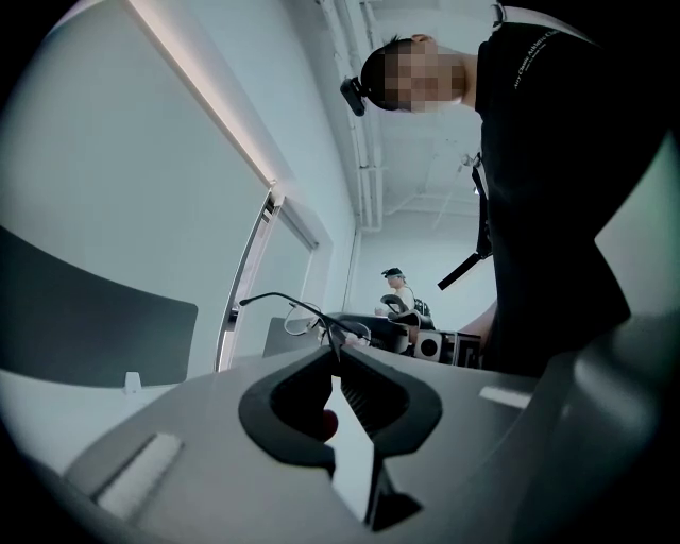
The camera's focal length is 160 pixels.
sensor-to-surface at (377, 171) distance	179.7 cm
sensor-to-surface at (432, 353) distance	14.8 cm
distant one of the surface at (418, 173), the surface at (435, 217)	the surface at (435, 217)
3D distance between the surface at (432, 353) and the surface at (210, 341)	83.3 cm
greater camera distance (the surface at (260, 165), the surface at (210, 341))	the surface at (260, 165)
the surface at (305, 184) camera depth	100.2 cm
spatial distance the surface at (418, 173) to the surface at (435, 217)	110.0 cm
